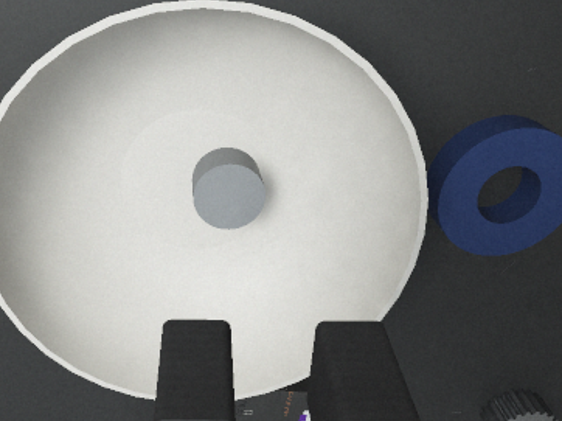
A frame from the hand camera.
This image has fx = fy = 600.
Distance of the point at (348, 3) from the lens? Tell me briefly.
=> The camera is separated from the point at (348, 3) by 0.280 metres.
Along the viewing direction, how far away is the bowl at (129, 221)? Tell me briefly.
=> The bowl at (129, 221) lies at roughly 0.308 metres from the camera.
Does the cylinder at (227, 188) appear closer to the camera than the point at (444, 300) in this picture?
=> Yep.
